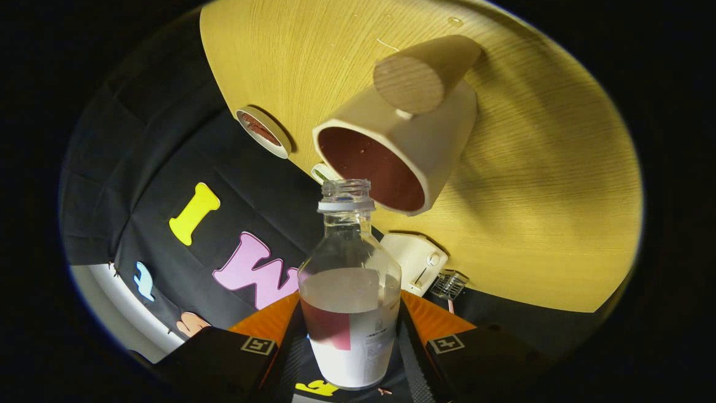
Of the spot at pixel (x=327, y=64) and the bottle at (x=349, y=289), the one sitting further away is the spot at pixel (x=327, y=64).
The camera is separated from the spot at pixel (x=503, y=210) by 10 inches.
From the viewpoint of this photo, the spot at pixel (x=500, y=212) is 10 inches away.
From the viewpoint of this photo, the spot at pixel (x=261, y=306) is 25 inches away.
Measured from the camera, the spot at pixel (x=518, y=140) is 6 inches away.
